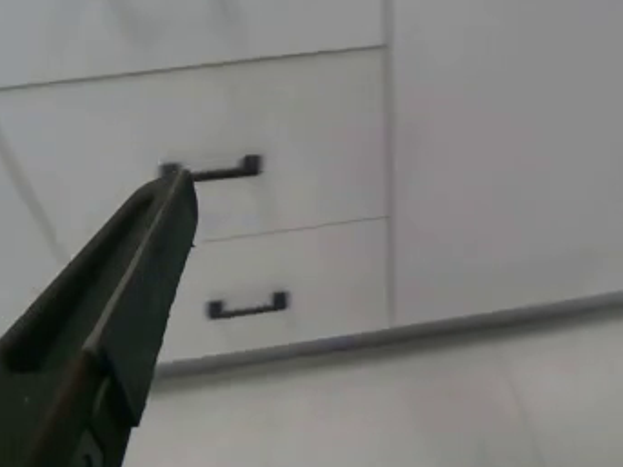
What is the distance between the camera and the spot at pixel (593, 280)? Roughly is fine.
Around 815 mm.

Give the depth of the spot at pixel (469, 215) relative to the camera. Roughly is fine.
Around 702 mm.

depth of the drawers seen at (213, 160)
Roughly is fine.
Around 619 mm.

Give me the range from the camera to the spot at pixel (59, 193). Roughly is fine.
Around 630 mm.

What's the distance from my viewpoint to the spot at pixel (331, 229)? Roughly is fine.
Around 697 mm.

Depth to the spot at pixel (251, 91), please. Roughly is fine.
Around 568 mm.

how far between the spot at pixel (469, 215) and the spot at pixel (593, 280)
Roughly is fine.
Around 255 mm.

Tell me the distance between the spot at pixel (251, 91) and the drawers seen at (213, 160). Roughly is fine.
Around 89 mm.

